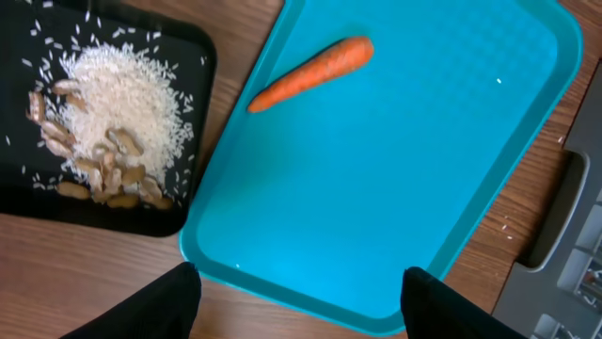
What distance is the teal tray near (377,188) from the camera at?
about 33.8 cm
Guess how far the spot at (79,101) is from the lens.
about 26.5 cm
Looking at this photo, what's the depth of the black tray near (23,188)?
about 28.2 cm
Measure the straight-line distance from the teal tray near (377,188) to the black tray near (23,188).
about 34.8 cm
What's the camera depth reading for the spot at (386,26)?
about 29.5 cm
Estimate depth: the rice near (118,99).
about 26.9 cm
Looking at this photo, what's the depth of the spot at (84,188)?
about 28.6 cm
